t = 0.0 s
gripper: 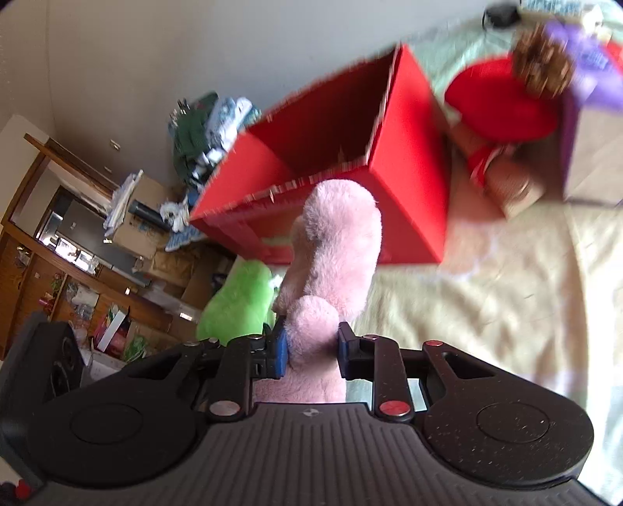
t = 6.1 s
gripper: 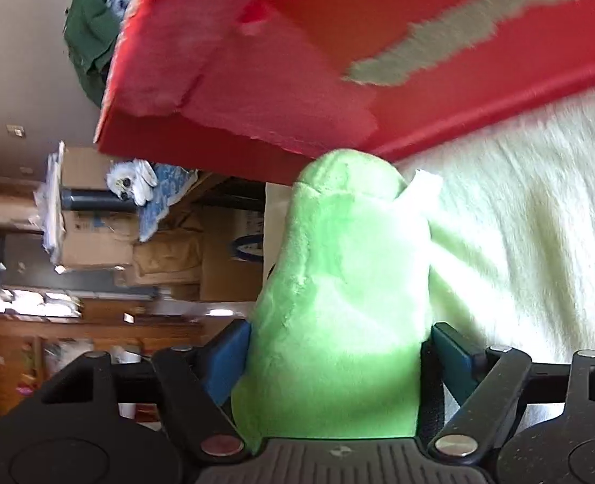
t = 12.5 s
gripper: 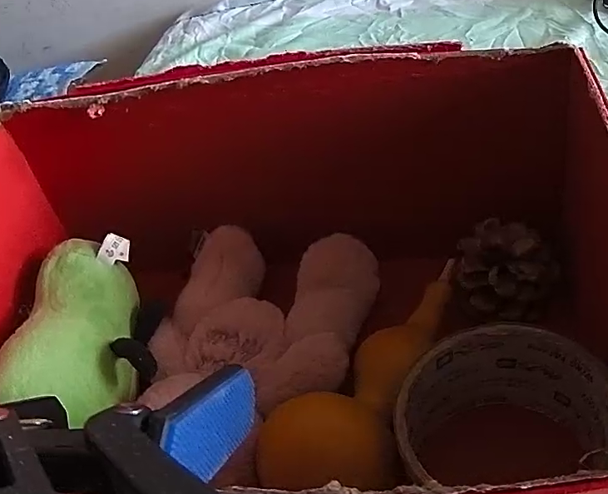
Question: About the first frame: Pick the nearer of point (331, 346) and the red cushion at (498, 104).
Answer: point (331, 346)

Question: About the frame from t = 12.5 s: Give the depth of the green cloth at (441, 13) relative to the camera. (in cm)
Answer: 52.7

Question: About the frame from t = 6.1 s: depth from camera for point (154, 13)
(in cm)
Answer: 8.3

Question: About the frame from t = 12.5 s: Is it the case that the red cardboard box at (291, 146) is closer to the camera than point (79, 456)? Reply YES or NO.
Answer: NO

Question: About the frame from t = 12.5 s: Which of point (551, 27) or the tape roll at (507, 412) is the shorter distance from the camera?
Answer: tape roll at (507, 412)

